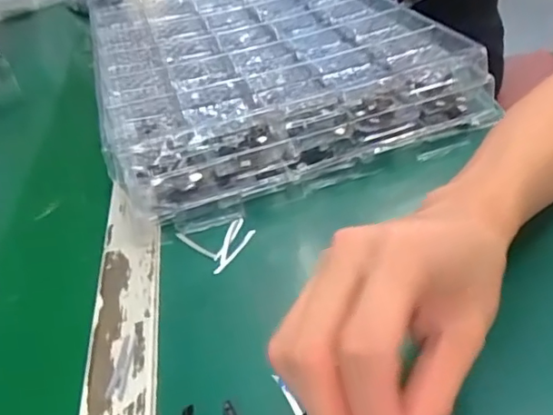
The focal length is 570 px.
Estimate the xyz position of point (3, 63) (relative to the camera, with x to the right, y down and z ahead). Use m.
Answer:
(-0.420, -0.221, 0.910)

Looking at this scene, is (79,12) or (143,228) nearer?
(143,228)

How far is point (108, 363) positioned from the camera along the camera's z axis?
333mm

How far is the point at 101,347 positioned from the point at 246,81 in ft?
0.85

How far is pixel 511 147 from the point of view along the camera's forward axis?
0.32m

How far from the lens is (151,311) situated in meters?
0.36

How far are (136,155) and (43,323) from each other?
2.384ft

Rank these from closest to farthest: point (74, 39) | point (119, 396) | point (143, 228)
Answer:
1. point (119, 396)
2. point (143, 228)
3. point (74, 39)

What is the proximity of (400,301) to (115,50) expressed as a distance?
1.651 feet

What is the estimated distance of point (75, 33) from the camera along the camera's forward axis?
3.429 feet

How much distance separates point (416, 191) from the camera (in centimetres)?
44.5

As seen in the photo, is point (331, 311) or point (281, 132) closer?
point (331, 311)

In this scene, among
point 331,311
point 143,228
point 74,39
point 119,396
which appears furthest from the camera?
point 74,39

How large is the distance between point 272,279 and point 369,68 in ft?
0.66

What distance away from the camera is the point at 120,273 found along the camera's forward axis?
396mm

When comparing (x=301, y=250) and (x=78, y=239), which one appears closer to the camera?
(x=301, y=250)

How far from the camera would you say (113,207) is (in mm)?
460

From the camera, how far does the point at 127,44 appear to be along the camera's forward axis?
62.8 cm

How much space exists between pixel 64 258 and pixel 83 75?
350 millimetres

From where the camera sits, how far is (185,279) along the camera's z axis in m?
0.43

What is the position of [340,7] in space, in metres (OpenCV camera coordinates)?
(0.071, -0.218, 0.631)

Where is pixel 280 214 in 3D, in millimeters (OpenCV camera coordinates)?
(3, 6, 435)

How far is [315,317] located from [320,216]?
241 mm
